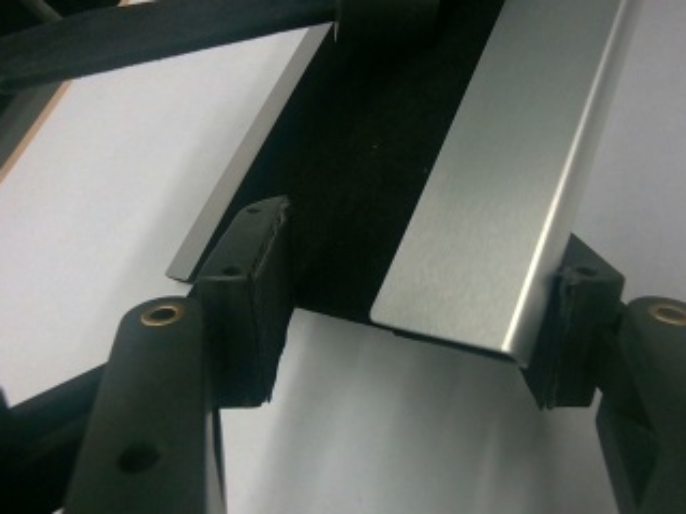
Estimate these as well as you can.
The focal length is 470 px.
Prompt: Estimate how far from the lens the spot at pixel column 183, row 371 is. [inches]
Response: 2.4 inches

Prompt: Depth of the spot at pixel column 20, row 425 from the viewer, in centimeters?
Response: 6.6 centimeters

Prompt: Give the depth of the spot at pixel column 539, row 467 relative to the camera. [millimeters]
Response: 99 millimeters

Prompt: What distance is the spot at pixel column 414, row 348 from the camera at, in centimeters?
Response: 12.7 centimeters

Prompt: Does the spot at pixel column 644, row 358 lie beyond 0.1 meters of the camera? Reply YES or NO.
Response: NO

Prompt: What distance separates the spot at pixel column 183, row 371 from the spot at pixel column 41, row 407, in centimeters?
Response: 2.3 centimeters

